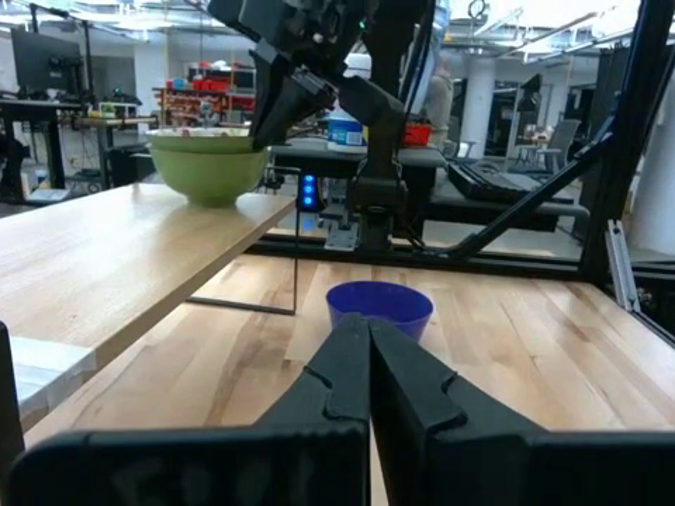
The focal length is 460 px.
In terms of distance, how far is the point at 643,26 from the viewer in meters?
0.666

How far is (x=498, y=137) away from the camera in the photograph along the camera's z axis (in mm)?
3995

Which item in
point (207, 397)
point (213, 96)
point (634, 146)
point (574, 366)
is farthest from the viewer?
point (213, 96)

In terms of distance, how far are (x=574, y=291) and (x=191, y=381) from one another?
60.6 centimetres

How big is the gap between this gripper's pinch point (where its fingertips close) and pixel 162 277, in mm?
179

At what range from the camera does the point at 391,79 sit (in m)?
0.613

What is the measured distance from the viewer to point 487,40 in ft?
12.550

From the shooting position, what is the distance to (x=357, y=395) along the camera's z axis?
68mm

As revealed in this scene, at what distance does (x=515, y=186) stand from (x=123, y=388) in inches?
38.30

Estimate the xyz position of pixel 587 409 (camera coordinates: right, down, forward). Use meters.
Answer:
(0.239, 0.150, 0.435)

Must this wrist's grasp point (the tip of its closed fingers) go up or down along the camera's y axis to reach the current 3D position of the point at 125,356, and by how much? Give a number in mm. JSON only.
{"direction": "down", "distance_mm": 85}

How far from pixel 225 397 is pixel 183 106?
3627mm

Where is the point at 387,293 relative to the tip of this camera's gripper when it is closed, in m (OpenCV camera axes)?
(0.052, 0.028, 0.446)

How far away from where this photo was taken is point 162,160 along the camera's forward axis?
39.2 cm

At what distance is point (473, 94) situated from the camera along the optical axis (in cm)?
394.4

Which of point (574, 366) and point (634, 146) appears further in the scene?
point (634, 146)

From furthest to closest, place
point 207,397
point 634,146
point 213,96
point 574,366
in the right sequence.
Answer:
point 213,96 → point 634,146 → point 574,366 → point 207,397

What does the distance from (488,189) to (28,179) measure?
3806mm

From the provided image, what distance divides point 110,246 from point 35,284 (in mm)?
67

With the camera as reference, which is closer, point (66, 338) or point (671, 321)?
point (66, 338)

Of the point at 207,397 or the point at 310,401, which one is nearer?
the point at 310,401

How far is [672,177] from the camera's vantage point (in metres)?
3.490

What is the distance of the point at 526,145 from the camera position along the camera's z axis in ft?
13.054

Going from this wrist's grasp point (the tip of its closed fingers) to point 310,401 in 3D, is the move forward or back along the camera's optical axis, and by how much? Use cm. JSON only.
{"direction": "back", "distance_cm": 4.4}

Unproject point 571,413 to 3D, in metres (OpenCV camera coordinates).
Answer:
(0.219, 0.151, 0.426)

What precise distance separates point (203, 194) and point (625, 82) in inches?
26.31

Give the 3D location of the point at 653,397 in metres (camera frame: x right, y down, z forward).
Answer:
(0.322, 0.147, 0.464)
